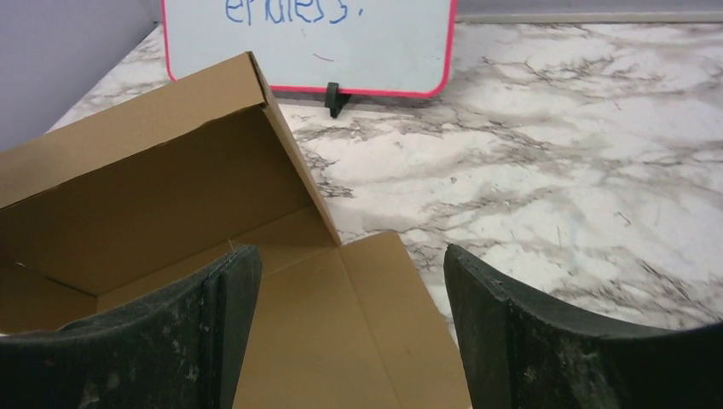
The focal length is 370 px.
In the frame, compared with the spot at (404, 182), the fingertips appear lower.
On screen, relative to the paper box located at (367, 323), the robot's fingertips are higher.
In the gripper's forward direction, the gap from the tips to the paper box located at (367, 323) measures 1.7 in.
